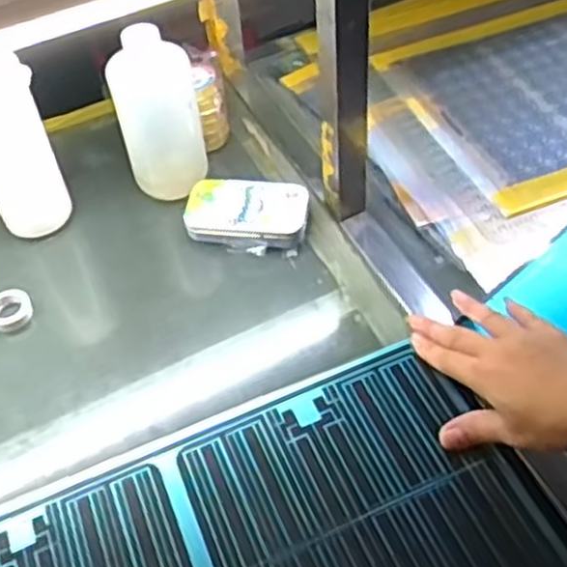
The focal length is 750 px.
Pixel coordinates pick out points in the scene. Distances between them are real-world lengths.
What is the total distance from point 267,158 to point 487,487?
0.375 m

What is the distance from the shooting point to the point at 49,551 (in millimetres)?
513

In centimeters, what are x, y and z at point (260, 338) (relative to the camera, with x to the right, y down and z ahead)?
(-1.9, 4.4, 61.5)

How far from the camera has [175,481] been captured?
539 mm

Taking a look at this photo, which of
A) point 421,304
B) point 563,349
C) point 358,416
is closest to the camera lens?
point 563,349

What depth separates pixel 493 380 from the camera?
51.2 centimetres

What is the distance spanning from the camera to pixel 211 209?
0.671 m

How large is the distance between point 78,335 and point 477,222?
36.1cm

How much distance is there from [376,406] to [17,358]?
0.296 metres

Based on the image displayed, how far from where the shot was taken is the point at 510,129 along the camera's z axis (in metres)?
0.720

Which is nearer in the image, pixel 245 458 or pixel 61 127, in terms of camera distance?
pixel 245 458

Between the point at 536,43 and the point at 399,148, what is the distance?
0.706ft

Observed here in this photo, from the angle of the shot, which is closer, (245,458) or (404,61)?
(245,458)

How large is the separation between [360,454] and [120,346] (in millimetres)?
213

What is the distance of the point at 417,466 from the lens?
54.4 centimetres

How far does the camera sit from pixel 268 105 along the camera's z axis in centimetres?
80.9

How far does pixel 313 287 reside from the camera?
64.9 cm

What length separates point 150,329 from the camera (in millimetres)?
630

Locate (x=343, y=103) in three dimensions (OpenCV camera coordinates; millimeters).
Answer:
(47, -141, 575)

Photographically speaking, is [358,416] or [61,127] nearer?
[358,416]

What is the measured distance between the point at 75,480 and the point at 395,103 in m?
0.490

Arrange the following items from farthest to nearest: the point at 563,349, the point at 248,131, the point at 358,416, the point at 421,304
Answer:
the point at 248,131, the point at 421,304, the point at 358,416, the point at 563,349

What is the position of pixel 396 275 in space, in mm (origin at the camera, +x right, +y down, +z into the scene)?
(97, -8, 649)
